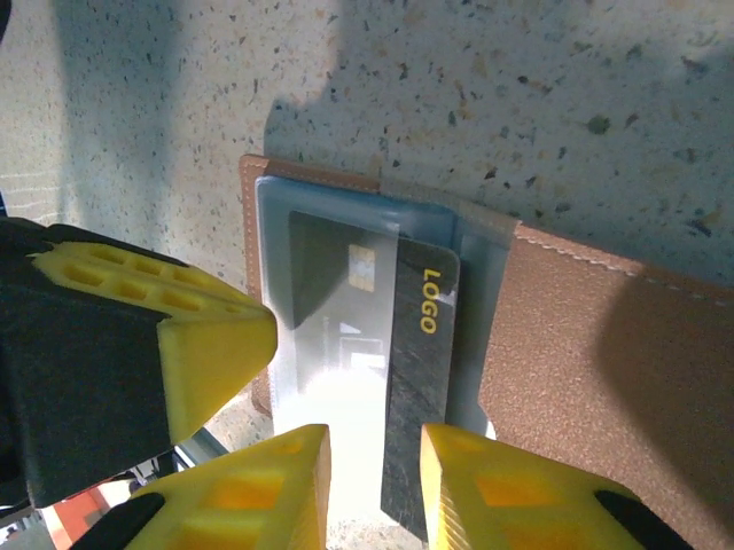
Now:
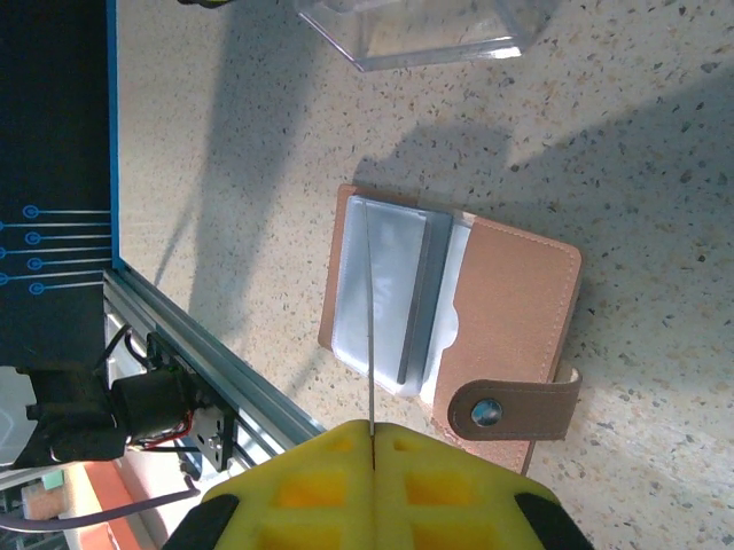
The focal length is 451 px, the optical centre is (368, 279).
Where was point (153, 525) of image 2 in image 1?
hidden
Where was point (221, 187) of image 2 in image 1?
[91, 151]
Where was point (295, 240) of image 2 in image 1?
[196, 238]
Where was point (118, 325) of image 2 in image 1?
hidden
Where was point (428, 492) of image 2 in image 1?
on the gripper
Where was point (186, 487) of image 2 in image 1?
hidden
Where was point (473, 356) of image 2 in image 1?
hidden
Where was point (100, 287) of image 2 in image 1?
hidden
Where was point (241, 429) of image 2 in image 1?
[181, 466]
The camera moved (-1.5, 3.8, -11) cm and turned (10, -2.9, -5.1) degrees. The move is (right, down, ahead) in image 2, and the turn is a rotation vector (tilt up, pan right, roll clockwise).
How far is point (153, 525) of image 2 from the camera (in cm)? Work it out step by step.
Match in image 1: hidden, so can't triangulate
Estimated depth ≈ 62.3 cm
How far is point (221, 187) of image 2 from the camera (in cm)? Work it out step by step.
Match in image 1: (91, 151)
Lens distortion: small
Corrected for the turn = (91, 151) rotated by (-10, 2.9, 5.1) degrees = (139, 214)
Parallax in x = 139 − 221 = -82 px
Pixels from centre = 139 − 368 = -229 px
Depth = (focal length × move right − pixels from centre × move ahead) ÷ parallax = (451 × (-1.5) − (-229) × (-11)) ÷ (-82) = (-676.5 − 2519) ÷ (-82) = -3195.5 ÷ (-82) = 39.0 cm
